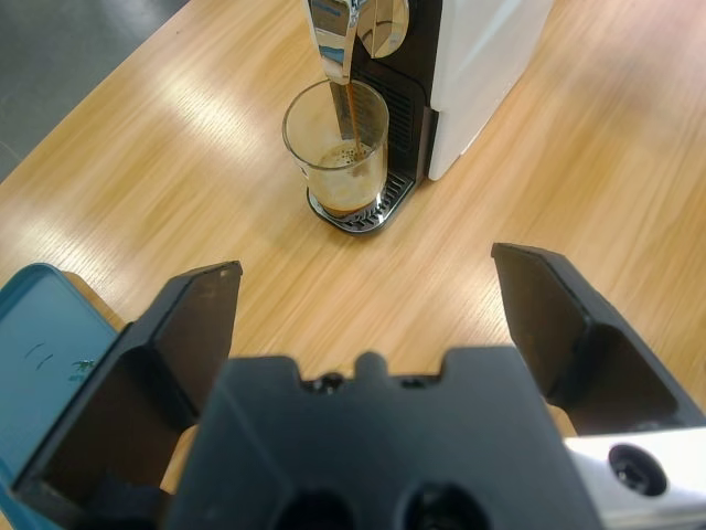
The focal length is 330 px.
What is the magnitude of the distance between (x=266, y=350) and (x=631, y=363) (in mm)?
268

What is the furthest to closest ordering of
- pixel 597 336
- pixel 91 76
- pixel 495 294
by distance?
pixel 91 76 > pixel 495 294 > pixel 597 336

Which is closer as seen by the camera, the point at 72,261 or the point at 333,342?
the point at 333,342

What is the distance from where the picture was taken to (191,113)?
0.367 meters

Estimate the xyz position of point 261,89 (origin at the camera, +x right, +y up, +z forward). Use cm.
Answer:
(-11.1, 22.1, 36.8)

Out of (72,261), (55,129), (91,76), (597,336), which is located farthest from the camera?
(91,76)

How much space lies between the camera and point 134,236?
1.089ft

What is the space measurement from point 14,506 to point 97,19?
2.235 metres

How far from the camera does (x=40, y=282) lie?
0.323 meters

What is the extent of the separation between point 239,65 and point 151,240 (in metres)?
0.228

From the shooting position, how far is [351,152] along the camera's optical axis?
282mm

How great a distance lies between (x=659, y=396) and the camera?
6.1 centimetres

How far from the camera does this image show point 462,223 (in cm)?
30.8

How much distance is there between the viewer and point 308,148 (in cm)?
25.3

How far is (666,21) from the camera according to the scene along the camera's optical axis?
0.353 metres

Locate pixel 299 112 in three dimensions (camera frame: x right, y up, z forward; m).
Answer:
(-0.044, 0.124, 0.233)

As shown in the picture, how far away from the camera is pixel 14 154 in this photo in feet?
4.534

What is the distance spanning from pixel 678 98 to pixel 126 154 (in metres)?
0.591

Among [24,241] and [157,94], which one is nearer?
[24,241]

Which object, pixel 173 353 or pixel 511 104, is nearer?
pixel 173 353

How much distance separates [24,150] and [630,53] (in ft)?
6.798

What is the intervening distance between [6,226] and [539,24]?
57.5 cm

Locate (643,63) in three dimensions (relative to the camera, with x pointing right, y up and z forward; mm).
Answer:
(304, 239, 339)
